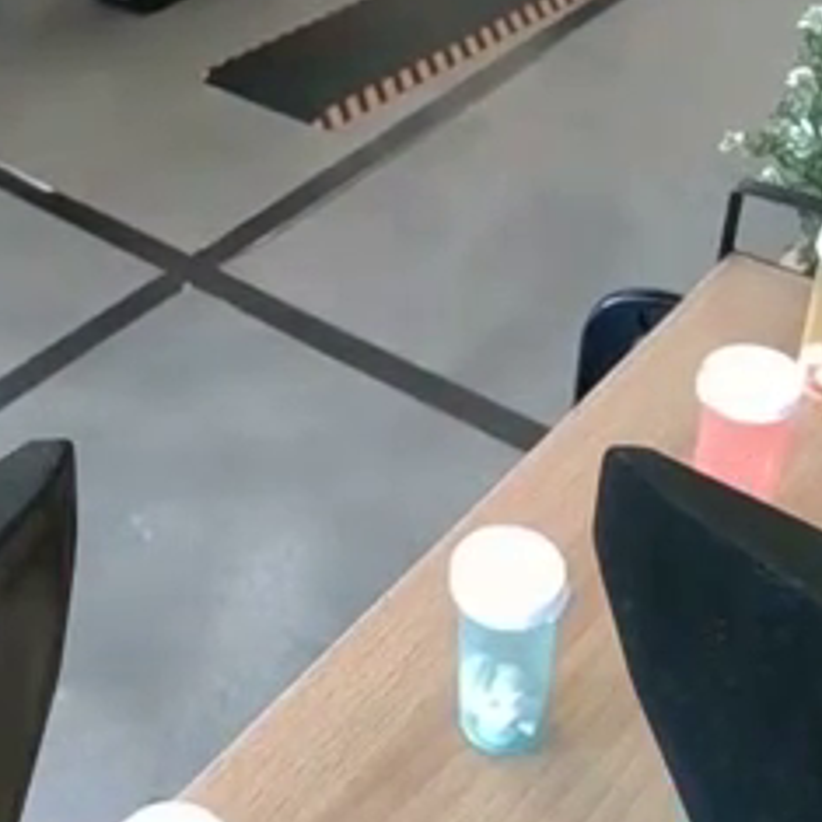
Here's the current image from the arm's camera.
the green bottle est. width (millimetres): 23
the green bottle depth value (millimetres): 270
